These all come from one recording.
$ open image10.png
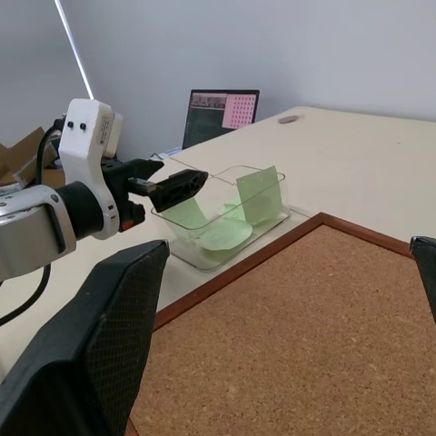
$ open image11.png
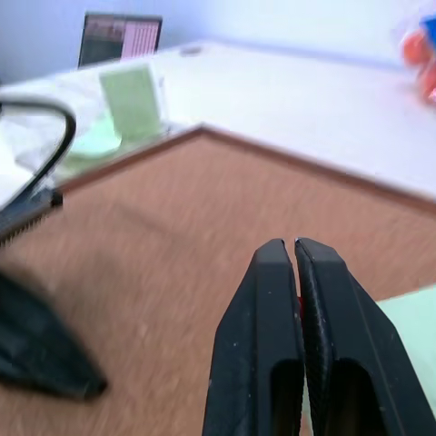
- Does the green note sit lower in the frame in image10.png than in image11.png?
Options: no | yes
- yes
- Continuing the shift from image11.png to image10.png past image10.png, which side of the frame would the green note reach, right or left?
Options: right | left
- right
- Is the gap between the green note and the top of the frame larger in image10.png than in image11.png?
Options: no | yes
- yes
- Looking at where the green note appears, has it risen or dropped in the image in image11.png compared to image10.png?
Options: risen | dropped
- risen
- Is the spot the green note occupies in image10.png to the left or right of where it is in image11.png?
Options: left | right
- right
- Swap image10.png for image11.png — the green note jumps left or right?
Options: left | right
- left
